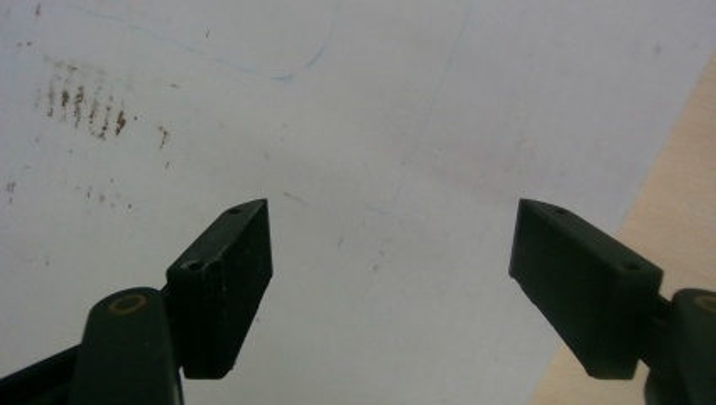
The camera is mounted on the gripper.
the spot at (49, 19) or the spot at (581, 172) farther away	the spot at (49, 19)
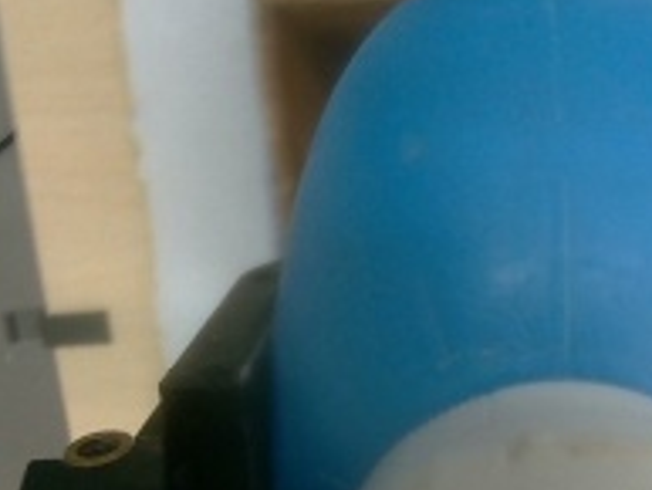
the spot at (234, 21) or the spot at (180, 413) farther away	the spot at (234, 21)
